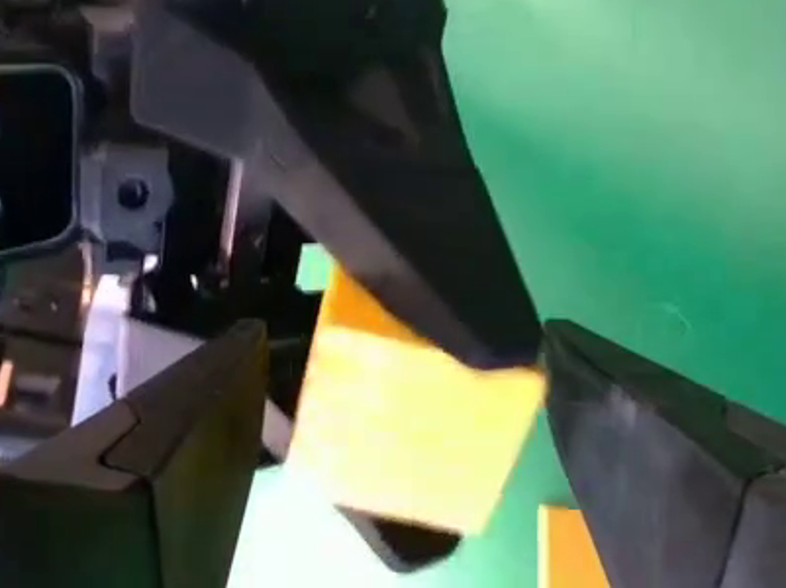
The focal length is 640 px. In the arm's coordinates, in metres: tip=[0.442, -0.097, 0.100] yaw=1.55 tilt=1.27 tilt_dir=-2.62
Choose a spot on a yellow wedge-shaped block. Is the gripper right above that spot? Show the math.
Yellow wedge-shaped block: pixel (412, 430)
Going straight down, the gripper lands at: (764, 445)
Offset right in the picture ≈ -0.001 m
Offset up in the picture ≈ -0.013 m (as if seen from straight overhead; perspective puts the point's pixel above the landing spot)
Picture right, in the arm's axes = (cos(yaw), sin(yaw)) = (cos(1.55), sin(1.55)) = (0.021, 1.000)
Picture up, in the arm's axes = (-sin(yaw), cos(yaw)) = (-1.000, 0.021)
Move = offset right × picture right + offset up × picture up = -0.001 × (0.021, 1.000) + (-0.013) × (-1.000, 0.021) = (0.013, -0.001) m
Goal = tip + move = (0.442, -0.097) + (0.013, -0.001) = (0.455, -0.098) m
Length of the move = √(0.013² + (-0.001)²) = 0.013 m
Lined up (within 0.02 m)? 0.013 < 0.02, so yes
